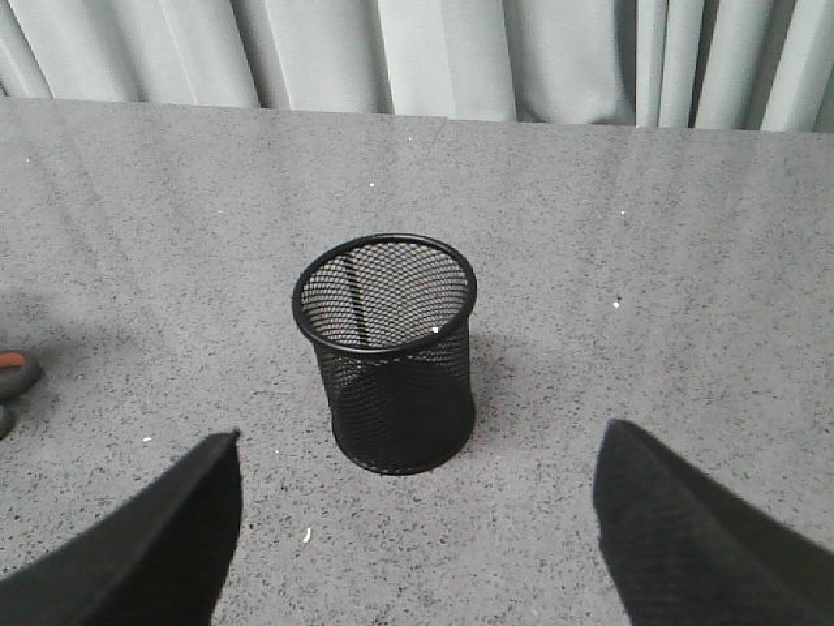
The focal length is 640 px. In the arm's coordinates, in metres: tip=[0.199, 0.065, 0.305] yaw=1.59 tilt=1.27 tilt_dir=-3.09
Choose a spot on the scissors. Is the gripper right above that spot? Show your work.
Scissors: pixel (16, 384)
Spot straight below the gripper: below the image
Error right in the image ≈ -0.271 m
Error up in the image ≈ 0.216 m
Image right, in the arm's axes = (cos(yaw), sin(yaw)) = (cos(1.59), sin(1.59)) = (-0.019, 1.000)
Image up, in the arm's axes = (-sin(yaw), cos(yaw)) = (-1.000, -0.019)
Move = error right * image right + error up * image up = -0.271 * (-0.019, 1.000) + 0.216 * (-1.000, -0.019) = (-0.211, -0.275) m
New position = tip + move = (0.199, 0.065) + (-0.211, -0.275) = (-0.012, -0.210) m
Distance to move = sqrt((-0.211)^2 + (-0.275)^2) = 0.347 m
Lined up (within 0.02 m)? 0.347 >= 0.02, so no
